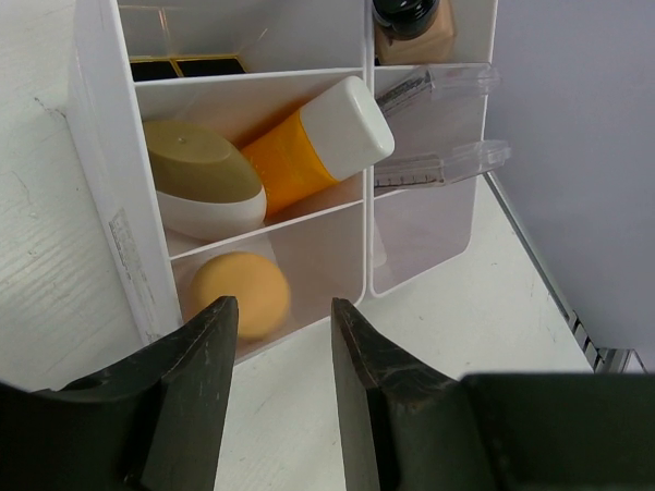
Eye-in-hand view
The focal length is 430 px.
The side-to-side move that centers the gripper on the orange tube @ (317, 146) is 0.5 inches to the right.
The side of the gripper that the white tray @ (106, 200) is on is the left.
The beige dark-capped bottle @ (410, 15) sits 4.3 inches from the gripper's fingertips.
